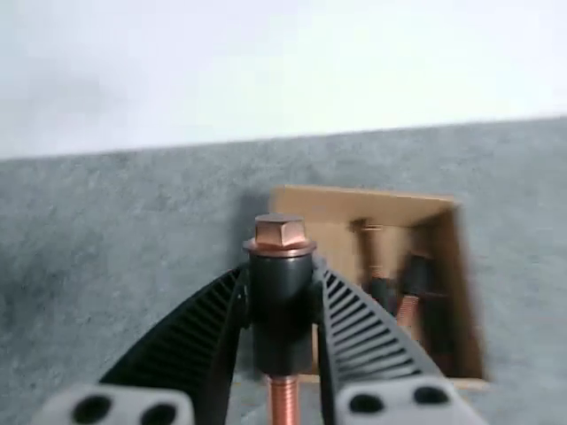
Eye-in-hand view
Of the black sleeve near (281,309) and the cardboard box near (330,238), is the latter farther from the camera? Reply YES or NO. YES
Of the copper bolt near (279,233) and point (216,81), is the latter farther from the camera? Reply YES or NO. YES
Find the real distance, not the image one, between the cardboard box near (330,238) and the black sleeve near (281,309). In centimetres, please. 26.1
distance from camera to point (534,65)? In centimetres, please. 43.5
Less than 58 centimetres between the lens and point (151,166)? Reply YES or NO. YES
